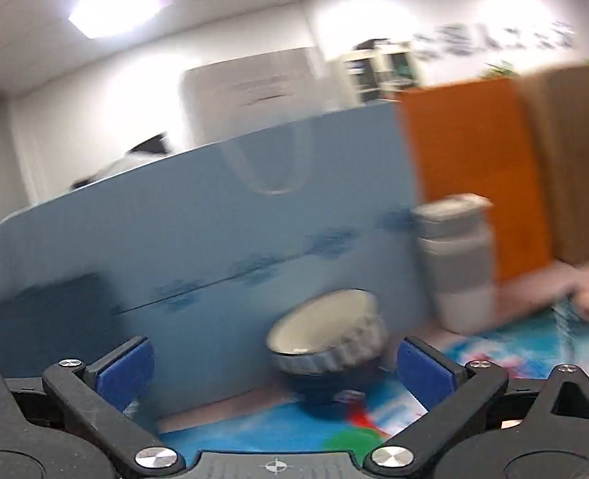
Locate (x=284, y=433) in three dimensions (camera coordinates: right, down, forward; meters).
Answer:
(-0.008, 0.184, 0.350)

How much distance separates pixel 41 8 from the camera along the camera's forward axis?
2.212 metres

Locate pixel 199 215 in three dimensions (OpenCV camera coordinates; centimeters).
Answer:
(-9.8, -2.5, 40.6)

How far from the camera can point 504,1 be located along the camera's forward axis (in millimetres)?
4005

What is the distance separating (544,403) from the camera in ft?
0.216

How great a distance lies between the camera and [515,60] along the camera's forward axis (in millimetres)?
4134

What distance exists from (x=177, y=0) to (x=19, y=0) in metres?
1.476

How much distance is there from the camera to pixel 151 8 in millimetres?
3018

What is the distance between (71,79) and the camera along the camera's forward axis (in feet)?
11.847

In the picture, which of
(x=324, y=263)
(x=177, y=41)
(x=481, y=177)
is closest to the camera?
(x=324, y=263)

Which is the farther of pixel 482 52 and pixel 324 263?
pixel 482 52

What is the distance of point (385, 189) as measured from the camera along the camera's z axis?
0.452 m

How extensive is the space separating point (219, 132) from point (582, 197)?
487mm

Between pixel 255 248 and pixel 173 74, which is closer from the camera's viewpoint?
pixel 255 248

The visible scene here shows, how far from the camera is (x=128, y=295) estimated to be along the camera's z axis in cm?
39.7

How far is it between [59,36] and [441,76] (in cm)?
393.6

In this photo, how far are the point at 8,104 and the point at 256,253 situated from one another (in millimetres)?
4554

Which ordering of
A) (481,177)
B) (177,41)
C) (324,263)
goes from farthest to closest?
(177,41) → (481,177) → (324,263)

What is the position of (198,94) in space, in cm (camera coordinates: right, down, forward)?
(-10.1, -15.6, 40.4)

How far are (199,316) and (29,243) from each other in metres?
0.206

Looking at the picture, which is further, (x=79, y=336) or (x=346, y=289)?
(x=346, y=289)

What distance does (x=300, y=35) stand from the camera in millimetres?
3860

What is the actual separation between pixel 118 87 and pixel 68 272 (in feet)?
13.157
